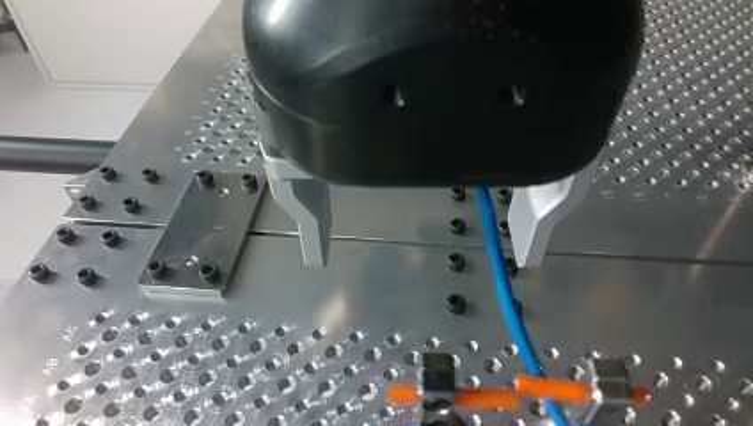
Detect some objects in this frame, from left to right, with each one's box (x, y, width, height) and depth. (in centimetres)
metal plate: [0, 225, 753, 201], 28.2 cm
black screw: [28, 263, 24, 19], 31.3 cm
black screw: [55, 227, 21, 18], 33.4 cm
black screw: [76, 268, 22, 20], 31.0 cm
black screw: [78, 193, 20, 18], 35.3 cm
black screw: [98, 165, 19, 16], 37.4 cm
black screw: [101, 229, 20, 19], 33.0 cm
black screw: [123, 197, 17, 16], 35.4 cm
black screw: [142, 169, 18, 14], 37.1 cm
black screw: [147, 261, 20, 19], 30.4 cm
black screw: [195, 170, 20, 20], 35.9 cm
black screw: [199, 263, 21, 21], 30.8 cm
black screw: [242, 174, 16, 18], 35.7 cm
black screw: [446, 293, 21, 23], 29.5 cm
black screw: [448, 252, 17, 20], 31.6 cm
black screw: [449, 218, 18, 16], 33.3 cm
black screw: [497, 188, 16, 16], 35.3 cm

